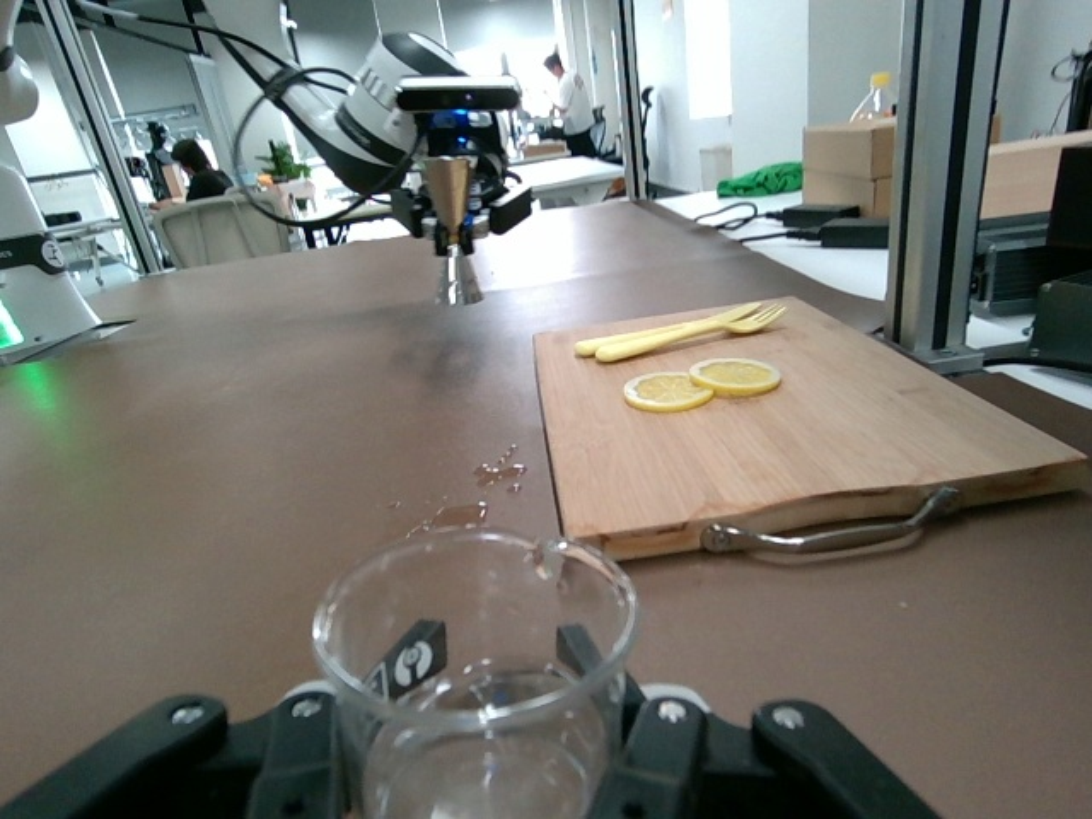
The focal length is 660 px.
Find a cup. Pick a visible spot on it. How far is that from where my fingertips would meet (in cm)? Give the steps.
Where the fingertips would meet: at (506, 652), depth: about 16.4 cm
Cup: at (471, 647), depth: about 14.1 cm
Forward = object depth - fingertip depth = 14.1 - 16.4 = -2.3 cm
Right of the fingertips: about -0.6 cm
Down from the fingertips: about -0.9 cm
Straight-line distance = sqrt(forward^2 + right^2 + down^2) = sqrt((-2.3)^2 + (-0.6)^2 + (-0.9)^2) = 2.5 cm
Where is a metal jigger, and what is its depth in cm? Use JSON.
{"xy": [446, 171], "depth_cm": 57.9}
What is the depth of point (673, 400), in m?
0.406
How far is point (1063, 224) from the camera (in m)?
0.481
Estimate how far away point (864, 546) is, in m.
0.284
